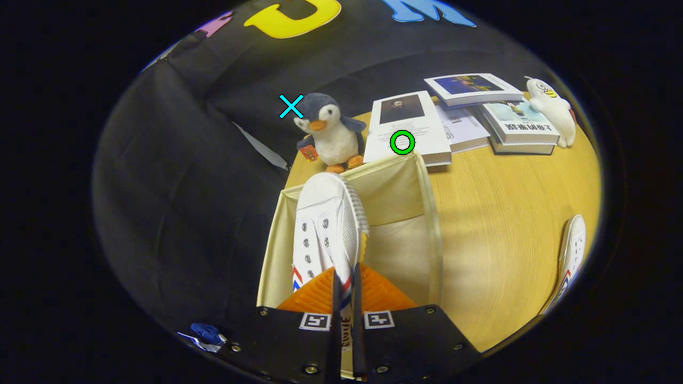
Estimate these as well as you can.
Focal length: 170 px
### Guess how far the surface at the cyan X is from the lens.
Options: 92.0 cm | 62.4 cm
62.4 cm

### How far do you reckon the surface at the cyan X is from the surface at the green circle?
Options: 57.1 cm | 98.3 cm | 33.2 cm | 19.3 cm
57.1 cm

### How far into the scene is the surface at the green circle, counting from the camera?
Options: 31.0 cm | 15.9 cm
31.0 cm

